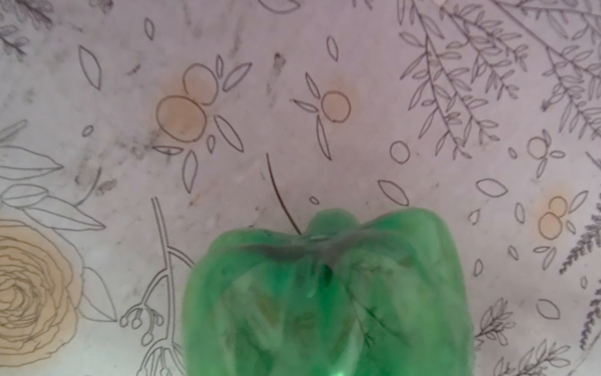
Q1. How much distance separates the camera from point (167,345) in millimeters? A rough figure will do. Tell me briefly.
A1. Roughly 114mm.

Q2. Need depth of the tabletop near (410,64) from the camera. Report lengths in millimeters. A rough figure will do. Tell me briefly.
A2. Somewhere near 115mm.

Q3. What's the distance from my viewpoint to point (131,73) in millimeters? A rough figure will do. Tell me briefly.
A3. Maybe 113mm.

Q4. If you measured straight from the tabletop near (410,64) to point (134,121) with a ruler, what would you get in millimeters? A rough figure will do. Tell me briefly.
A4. Around 78mm.

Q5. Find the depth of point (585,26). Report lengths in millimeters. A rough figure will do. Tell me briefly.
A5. 116mm, roughly.

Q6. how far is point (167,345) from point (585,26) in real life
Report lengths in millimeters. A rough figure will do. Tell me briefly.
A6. About 155mm.

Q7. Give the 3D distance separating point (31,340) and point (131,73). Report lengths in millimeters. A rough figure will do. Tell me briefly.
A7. Around 74mm, point to point.

